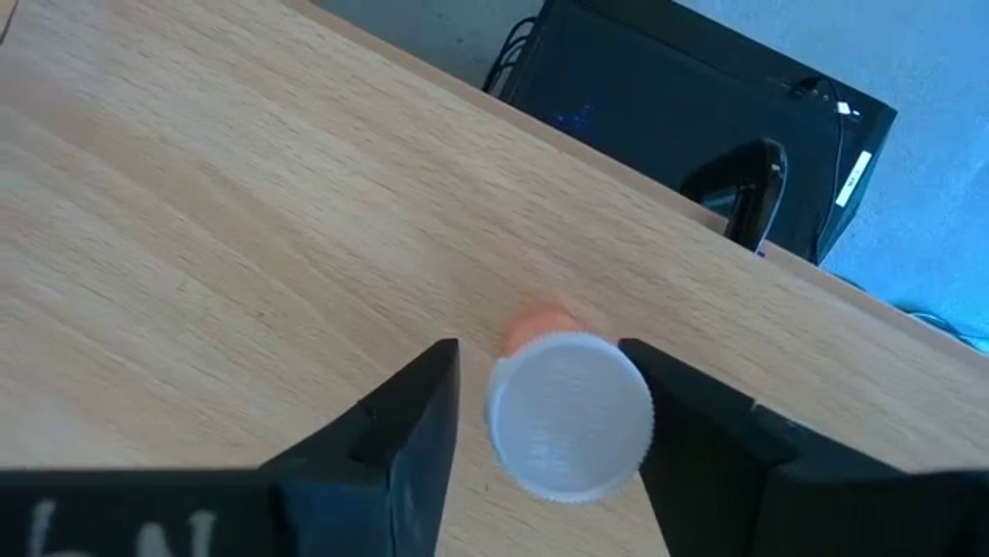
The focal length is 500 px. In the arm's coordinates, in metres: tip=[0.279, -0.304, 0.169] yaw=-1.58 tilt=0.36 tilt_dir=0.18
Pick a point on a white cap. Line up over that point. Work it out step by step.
White cap: pixel (570, 416)
Going straight down, the gripper lands at: (542, 363)
Error right in the image: about 0.004 m
Error up in the image: about -0.004 m
Image right, in the arm's axes = (cos(yaw), sin(yaw)) = (cos(-1.58), sin(-1.58)) = (-0.009, -1.000)
Image up, in the arm's axes = (-sin(yaw), cos(yaw)) = (1.000, -0.009)
Move = error right * image right + error up * image up = 0.004 * (-0.009, -1.000) + (-0.004) * (1.000, -0.009) = (-0.004, -0.004) m
New position = tip + move = (0.279, -0.304) + (-0.004, -0.004) = (0.275, -0.308) m
Length of the move = sqrt((-0.004)^2 + (-0.004)^2) = 0.006 m
Lined up before moving (within 0.02 m)? 0.006 < 0.02, so yes
